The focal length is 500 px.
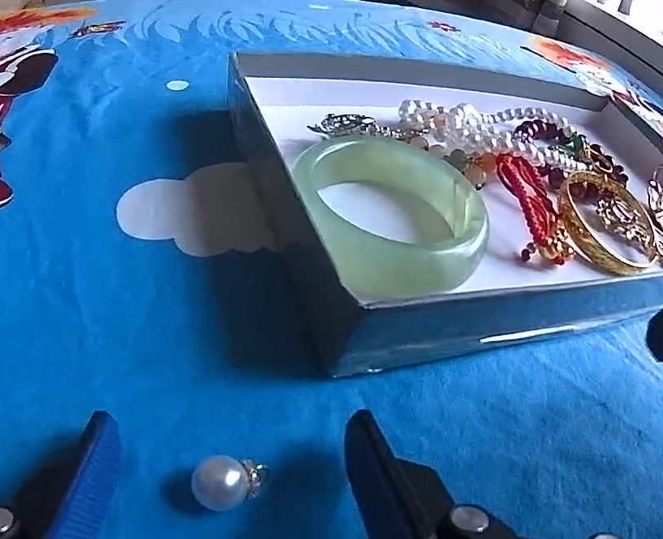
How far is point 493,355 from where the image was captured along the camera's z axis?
163 millimetres

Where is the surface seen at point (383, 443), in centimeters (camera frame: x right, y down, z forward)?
(1.2, 3.6, 9.9)

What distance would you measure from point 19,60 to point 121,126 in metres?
0.145

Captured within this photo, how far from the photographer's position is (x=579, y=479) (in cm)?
13.4

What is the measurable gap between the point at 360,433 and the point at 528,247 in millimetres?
129

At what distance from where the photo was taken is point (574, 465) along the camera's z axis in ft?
0.452

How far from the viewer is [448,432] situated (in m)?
0.139

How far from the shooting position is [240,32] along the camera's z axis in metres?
0.350

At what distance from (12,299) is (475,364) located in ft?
0.506

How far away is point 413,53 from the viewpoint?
1.231 feet

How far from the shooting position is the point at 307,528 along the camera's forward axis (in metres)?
0.111

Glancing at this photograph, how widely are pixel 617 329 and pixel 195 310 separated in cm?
16.8

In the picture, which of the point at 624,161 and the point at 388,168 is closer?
the point at 388,168

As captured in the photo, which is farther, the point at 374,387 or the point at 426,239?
the point at 426,239

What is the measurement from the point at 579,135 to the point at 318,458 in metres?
0.269

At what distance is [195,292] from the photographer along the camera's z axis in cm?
15.7

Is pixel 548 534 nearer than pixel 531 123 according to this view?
Yes

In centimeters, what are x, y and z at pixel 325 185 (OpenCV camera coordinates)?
(-0.2, -3.4, 20.4)

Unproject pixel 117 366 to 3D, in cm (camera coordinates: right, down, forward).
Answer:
(-6.1, 2.8, 13.2)

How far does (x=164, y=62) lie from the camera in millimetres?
288

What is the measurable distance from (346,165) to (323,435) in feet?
0.374

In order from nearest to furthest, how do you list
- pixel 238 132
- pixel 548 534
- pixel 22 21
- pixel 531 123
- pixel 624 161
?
pixel 548 534 < pixel 238 132 < pixel 531 123 < pixel 624 161 < pixel 22 21

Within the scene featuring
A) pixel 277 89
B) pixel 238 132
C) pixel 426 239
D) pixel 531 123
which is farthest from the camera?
pixel 531 123
